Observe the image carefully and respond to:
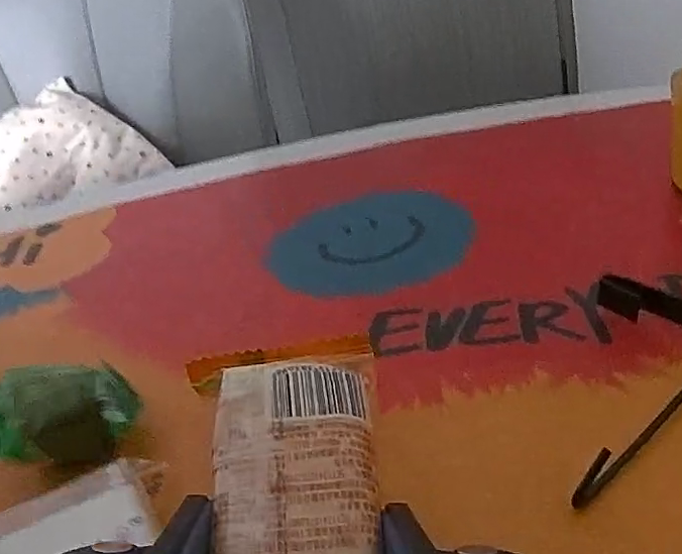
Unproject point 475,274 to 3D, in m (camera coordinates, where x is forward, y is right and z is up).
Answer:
(0.307, 0.055, 0.001)

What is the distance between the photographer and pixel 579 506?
7.74 inches

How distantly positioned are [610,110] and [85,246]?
316 millimetres

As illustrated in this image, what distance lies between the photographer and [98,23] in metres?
0.95

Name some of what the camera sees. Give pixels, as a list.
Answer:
- long clear packet (296, 477)

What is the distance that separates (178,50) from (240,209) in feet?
1.98

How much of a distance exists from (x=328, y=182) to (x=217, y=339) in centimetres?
13.9

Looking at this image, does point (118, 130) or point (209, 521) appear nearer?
point (209, 521)

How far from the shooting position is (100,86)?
978mm

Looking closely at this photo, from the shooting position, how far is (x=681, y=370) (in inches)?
9.26

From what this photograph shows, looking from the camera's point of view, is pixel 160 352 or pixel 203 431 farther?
pixel 160 352

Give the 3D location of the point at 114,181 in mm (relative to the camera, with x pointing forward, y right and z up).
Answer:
(926, -286, 125)

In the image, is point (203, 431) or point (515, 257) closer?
point (203, 431)

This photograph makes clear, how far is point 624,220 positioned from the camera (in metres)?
0.32

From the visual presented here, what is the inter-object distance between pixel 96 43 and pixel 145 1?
9.6 centimetres

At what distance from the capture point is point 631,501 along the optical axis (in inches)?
7.74

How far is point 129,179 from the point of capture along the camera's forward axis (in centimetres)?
93.0

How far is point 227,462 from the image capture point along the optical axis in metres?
0.14
